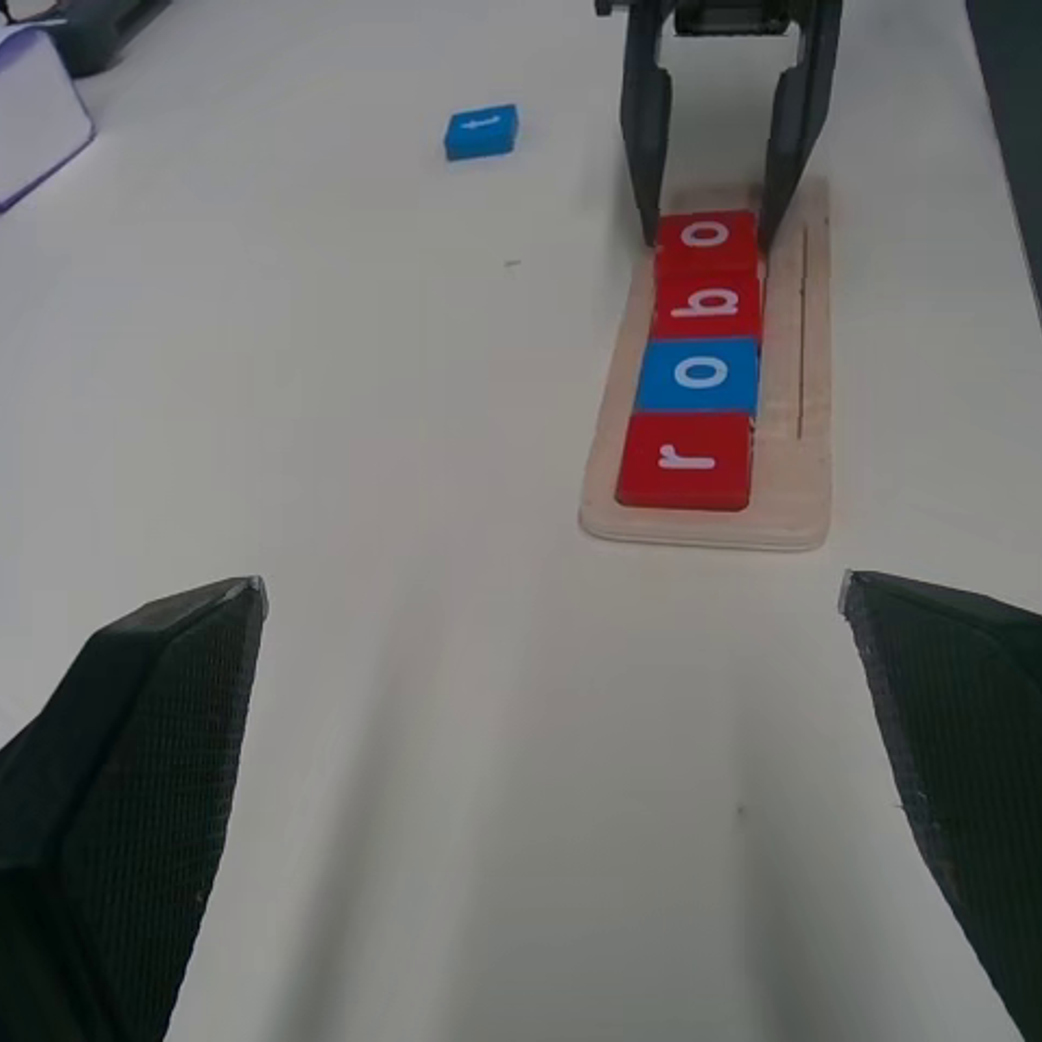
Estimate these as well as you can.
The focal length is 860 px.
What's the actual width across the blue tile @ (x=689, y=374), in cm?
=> 2.9
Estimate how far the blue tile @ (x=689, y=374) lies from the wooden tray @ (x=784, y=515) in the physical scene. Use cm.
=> 4.8
